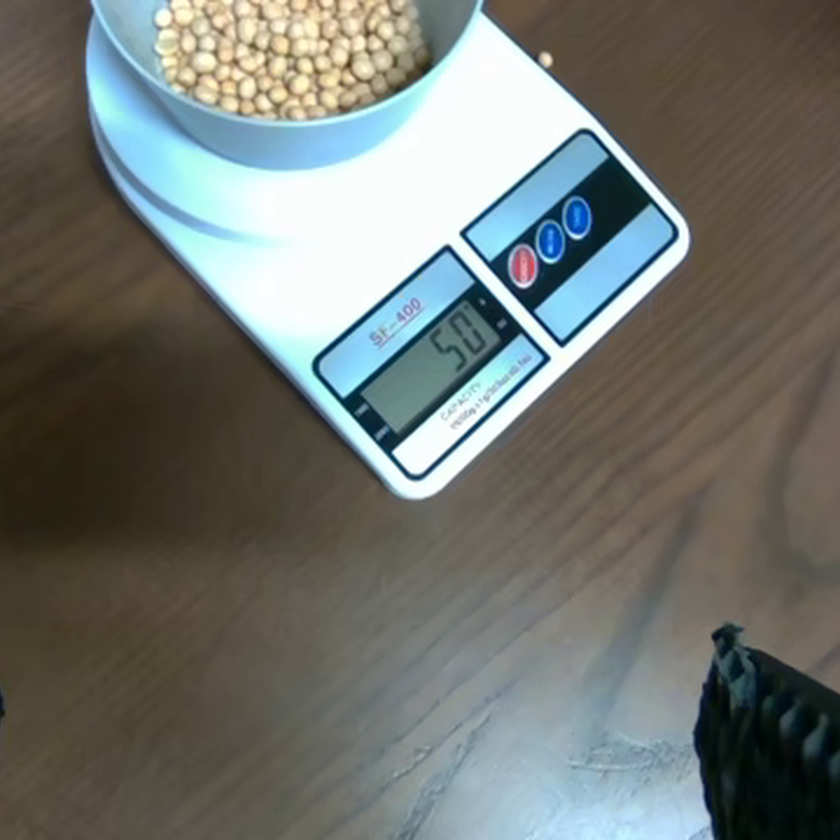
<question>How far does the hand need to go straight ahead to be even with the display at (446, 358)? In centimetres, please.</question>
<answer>17.9</answer>
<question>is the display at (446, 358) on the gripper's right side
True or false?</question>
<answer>True</answer>
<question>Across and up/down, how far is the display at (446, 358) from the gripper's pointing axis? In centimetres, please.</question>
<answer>3.3 to the right, 2.6 down</answer>
